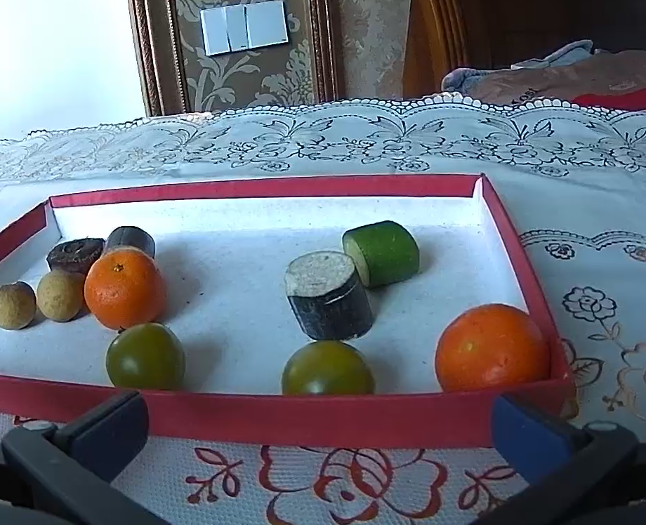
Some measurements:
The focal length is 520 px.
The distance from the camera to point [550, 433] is 9.3 cm.
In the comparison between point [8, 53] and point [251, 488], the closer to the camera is point [251, 488].
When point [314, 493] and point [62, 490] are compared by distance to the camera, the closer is point [62, 490].
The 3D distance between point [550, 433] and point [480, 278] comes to 18.7 cm.
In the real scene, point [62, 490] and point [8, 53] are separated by 95.2 cm, point to point.
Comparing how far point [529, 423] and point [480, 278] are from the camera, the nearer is point [529, 423].
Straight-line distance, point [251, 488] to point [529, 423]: 11.1 cm.
